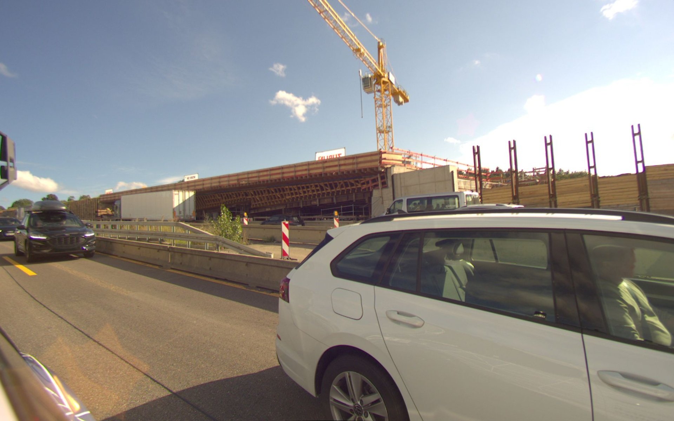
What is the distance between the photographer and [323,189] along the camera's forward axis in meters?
36.4

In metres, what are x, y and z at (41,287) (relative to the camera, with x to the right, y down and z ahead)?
(-6.10, 1.61, 7.36)

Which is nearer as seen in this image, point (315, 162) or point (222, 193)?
point (315, 162)

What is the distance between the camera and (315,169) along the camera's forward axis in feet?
104

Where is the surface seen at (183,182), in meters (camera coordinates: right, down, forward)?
(-19.66, -3.47, 46.55)

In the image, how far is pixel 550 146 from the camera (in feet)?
66.9

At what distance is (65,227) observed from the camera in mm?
12734

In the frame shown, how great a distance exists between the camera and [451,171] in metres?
25.1

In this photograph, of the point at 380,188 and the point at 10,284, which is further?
the point at 380,188

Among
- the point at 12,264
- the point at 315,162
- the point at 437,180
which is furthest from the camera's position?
the point at 315,162

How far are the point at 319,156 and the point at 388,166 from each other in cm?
690

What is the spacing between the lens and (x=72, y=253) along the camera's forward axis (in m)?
12.2

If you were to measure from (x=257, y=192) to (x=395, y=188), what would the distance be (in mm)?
19828

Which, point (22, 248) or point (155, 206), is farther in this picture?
point (155, 206)

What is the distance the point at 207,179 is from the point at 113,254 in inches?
1246

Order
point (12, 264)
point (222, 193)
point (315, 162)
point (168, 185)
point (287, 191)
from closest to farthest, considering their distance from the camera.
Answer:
1. point (12, 264)
2. point (315, 162)
3. point (287, 191)
4. point (222, 193)
5. point (168, 185)

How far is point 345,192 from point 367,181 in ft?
12.4

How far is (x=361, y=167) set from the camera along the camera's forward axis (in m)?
28.6

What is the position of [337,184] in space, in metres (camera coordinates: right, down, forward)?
(0.56, -2.39, 34.58)

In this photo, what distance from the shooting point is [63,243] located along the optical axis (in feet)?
39.0

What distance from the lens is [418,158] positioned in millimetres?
30303

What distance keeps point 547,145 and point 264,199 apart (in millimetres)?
31100

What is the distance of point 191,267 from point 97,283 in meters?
2.00
